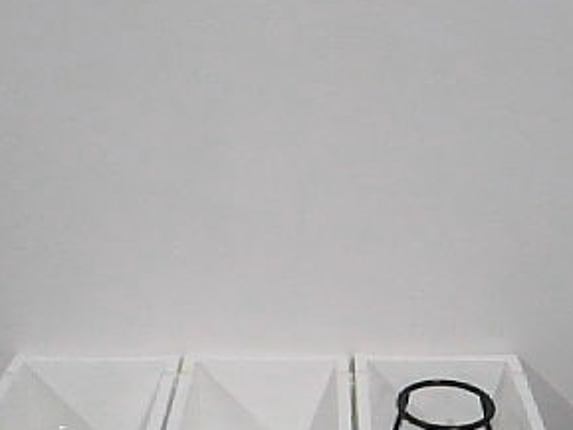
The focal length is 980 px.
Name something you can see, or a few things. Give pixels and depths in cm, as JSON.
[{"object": "black wire tripod stand", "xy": [403, 419], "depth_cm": 91.9}]
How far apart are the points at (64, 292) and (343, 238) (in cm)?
25.8
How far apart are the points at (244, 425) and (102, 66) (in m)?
0.351
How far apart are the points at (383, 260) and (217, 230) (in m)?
0.151
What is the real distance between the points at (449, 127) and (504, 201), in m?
0.082
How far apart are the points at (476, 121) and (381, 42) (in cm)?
10.5
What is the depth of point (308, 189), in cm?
85.4
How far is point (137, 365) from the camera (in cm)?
90.6
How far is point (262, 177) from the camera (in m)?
0.849
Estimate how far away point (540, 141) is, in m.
0.835
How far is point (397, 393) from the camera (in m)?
0.914
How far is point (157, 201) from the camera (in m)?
0.852
